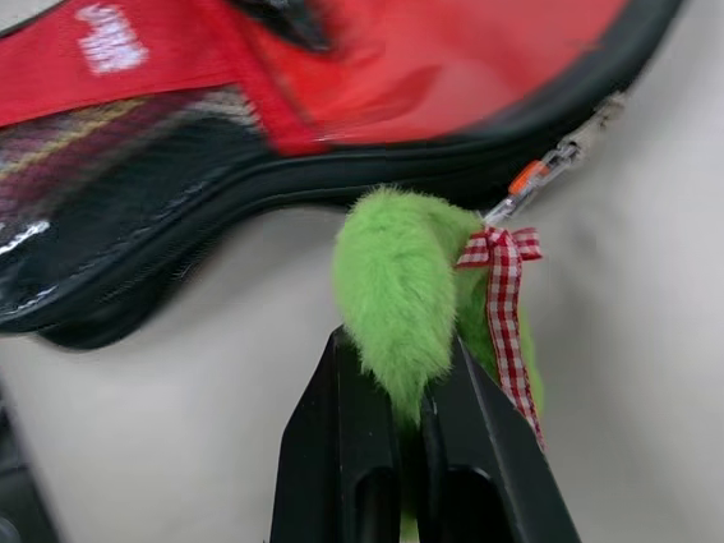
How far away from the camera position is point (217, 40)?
0.161m

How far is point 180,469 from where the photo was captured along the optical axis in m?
0.161

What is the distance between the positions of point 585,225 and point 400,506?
0.429 feet

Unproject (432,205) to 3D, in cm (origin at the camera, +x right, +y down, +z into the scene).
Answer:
(1.2, -1.1, 8.7)

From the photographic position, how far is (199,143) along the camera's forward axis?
15.0 cm

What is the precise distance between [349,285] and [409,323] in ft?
0.034

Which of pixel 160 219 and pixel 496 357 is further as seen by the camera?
pixel 160 219

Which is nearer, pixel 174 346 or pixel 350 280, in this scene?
pixel 350 280

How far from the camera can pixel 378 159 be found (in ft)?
0.466

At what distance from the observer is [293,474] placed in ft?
0.196

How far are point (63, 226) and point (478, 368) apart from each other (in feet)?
0.443

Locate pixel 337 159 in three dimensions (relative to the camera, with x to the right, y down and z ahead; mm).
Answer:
(-7, -32, 143)

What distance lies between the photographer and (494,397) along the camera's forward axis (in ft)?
0.222

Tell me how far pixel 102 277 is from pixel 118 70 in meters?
0.069

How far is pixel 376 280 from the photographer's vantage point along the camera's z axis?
6.9 centimetres

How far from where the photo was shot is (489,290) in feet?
0.346

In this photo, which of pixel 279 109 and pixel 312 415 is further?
pixel 279 109

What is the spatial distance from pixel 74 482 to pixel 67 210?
9.1 cm

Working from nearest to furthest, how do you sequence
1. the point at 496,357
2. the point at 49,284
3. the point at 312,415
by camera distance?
1. the point at 312,415
2. the point at 496,357
3. the point at 49,284

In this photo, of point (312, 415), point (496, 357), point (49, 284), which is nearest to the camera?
point (312, 415)

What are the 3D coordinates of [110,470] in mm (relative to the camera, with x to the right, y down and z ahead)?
(-84, 67, 163)

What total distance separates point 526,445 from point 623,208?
0.422 feet

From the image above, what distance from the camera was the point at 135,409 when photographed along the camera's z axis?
0.167 meters
